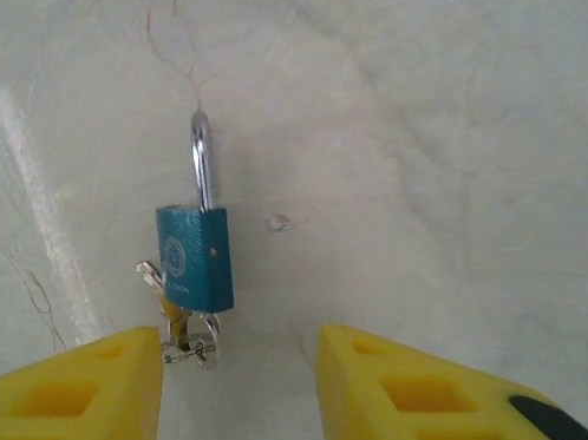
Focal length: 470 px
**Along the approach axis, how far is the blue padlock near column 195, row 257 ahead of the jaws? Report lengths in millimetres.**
Approx. 24 millimetres

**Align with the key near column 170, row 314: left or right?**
Left

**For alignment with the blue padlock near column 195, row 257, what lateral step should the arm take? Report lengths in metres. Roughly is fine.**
Left by 0.01 metres

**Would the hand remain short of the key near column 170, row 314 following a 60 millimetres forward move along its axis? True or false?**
False

